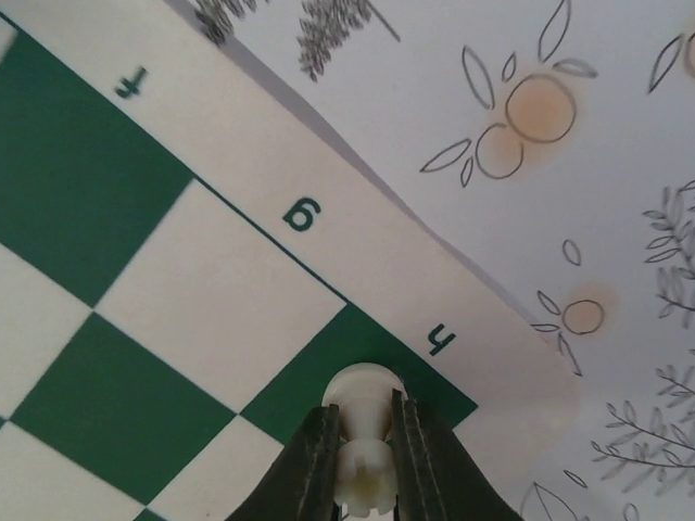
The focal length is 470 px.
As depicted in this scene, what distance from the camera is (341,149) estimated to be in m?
0.09

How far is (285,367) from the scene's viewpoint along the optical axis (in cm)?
9.9

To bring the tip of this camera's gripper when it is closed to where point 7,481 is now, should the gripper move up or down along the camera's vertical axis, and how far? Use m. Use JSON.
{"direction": "down", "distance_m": 0.018}

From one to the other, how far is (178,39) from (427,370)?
3.07 inches

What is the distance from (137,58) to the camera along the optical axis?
0.08 metres

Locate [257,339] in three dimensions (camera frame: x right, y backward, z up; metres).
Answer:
(-0.018, -0.097, -0.016)

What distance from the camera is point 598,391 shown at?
0.325 ft

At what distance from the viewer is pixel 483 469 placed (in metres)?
0.11

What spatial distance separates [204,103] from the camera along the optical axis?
0.272ft

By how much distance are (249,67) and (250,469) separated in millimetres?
86

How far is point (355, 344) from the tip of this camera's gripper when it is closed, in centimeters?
1.8

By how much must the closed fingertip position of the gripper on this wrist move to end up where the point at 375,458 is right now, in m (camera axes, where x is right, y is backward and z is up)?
(-0.001, 0.013, 0.000)

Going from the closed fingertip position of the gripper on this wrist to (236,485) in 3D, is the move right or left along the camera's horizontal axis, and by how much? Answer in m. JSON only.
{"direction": "left", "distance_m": 0.032}

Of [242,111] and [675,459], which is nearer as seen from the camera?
[242,111]

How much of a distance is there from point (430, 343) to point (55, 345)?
7.9 centimetres

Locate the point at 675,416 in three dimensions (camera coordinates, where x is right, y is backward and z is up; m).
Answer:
(0.074, -0.100, -0.035)

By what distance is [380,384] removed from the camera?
0.09 meters

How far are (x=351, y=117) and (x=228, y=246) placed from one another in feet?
0.11

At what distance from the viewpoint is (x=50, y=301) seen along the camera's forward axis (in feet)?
0.32

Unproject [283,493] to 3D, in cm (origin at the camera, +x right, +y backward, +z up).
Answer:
(-0.8, -6.0, -3.0)

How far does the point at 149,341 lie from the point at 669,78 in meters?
0.11

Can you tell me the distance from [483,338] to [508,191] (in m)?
0.03

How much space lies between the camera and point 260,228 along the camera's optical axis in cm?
9.0
